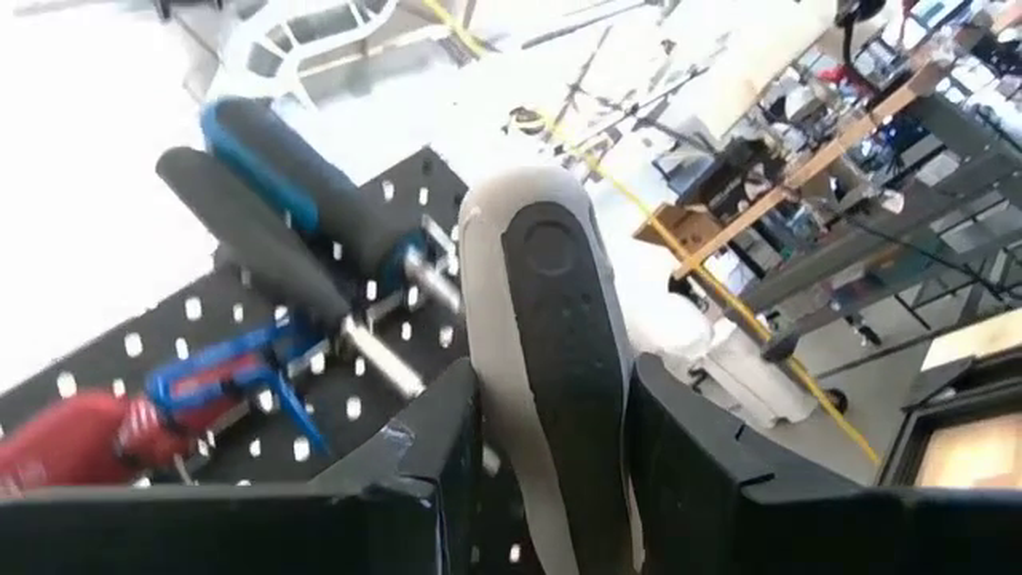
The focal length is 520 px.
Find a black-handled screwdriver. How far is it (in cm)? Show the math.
Location: (272, 253)
Edges: (275, 290), (311, 254)
Apparent size = √((311 - 275)² + (290 - 254)²) = 51 px
Actual size ≈ 2.1 cm
Distance from the camera = focal length × actual size / apparent size = 520 × 2.1 / 51 = 21.4 cm
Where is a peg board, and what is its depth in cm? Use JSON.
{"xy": [217, 309], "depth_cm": 22.3}
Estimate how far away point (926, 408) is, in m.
0.504
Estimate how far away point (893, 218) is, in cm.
167.2
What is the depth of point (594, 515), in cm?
9.3
